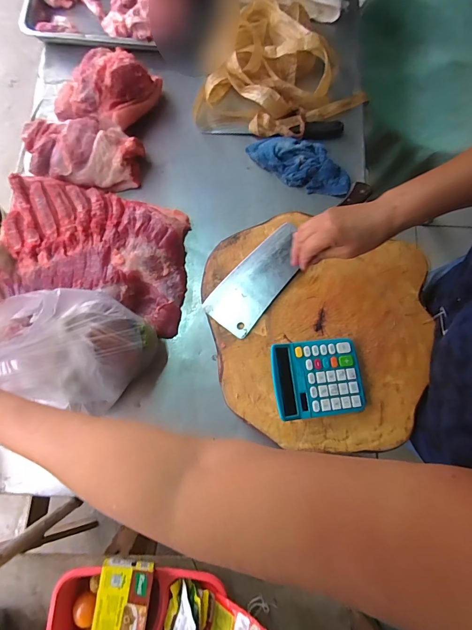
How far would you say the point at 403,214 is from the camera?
0.411 m

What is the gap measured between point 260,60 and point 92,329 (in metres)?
0.688

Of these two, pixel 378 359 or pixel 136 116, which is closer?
pixel 378 359

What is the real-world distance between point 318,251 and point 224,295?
192 millimetres

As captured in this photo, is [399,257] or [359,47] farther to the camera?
[359,47]

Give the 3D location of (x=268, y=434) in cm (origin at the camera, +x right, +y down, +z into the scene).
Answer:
(5.2, 19.1, 53.0)

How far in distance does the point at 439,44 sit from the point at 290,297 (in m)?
0.943

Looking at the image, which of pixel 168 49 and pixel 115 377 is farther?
pixel 168 49

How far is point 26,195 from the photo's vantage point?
667mm

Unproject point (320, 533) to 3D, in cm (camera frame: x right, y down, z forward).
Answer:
(4.9, 12.6, 19.1)

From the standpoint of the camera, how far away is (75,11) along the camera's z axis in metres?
0.817

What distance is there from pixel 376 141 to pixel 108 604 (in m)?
1.101

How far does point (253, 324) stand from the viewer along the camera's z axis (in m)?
0.570

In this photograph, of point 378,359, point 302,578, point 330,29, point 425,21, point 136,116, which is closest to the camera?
point 302,578

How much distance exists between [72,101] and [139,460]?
0.748 meters

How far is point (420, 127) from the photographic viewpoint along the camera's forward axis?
876mm

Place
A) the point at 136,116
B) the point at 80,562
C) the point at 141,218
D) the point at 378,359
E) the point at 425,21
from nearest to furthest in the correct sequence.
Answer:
the point at 80,562
the point at 378,359
the point at 141,218
the point at 136,116
the point at 425,21

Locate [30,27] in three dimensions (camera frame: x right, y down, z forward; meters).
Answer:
(-0.473, -0.660, 0.760)

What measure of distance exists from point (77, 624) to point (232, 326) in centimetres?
44.5

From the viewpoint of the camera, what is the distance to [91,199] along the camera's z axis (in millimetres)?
675

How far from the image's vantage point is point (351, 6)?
823 millimetres

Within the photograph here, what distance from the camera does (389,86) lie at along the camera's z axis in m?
0.900

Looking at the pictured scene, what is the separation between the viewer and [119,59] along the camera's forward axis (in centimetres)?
68.9
